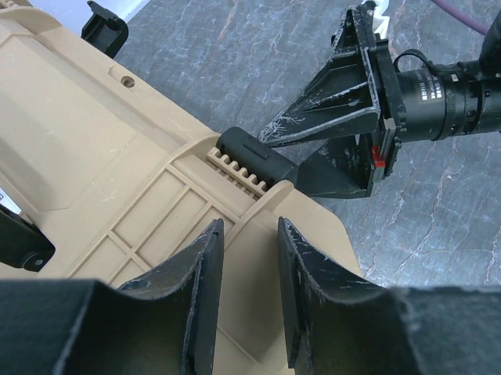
Which way, and how far, should the hand shift sideways to be centered on the black side latch at (25, 240)? I need it in millimeters. Roughly is fine. Write numbers in words.
One hundred thirty-two millimetres to the left
Along the tool's pointing axis, how far past the tip is the black side latch at (25, 240)? I need it in millimeters. Roughly is fine. Write numbers in words.
Ten millimetres
